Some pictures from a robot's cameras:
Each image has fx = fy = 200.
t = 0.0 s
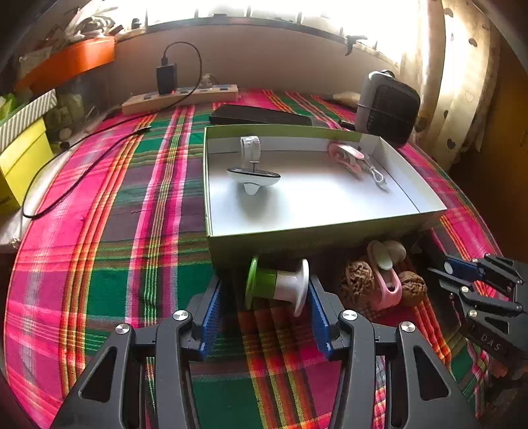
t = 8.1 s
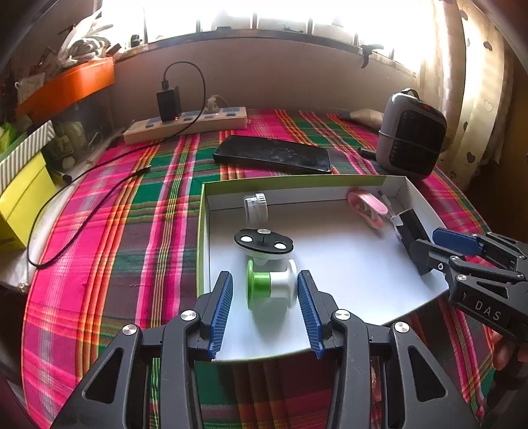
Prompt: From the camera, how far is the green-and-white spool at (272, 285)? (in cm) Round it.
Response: 12

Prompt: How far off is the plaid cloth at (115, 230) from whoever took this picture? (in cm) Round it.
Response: 18

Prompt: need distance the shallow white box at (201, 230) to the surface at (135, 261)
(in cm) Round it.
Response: 8

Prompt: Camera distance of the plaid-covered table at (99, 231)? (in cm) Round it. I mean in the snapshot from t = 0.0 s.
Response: 14

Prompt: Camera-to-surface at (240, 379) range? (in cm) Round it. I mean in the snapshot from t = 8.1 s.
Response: 11

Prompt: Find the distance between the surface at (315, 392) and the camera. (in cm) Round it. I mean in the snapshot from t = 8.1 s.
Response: 10

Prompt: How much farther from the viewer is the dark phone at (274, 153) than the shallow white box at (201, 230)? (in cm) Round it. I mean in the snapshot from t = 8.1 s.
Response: 12

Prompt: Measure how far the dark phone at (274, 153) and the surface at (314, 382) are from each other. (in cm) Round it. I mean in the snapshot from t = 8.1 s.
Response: 26

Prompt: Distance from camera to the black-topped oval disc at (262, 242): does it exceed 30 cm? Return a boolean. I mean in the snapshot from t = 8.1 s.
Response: false

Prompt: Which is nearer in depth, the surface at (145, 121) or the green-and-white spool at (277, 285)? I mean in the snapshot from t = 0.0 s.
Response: green-and-white spool at (277, 285)

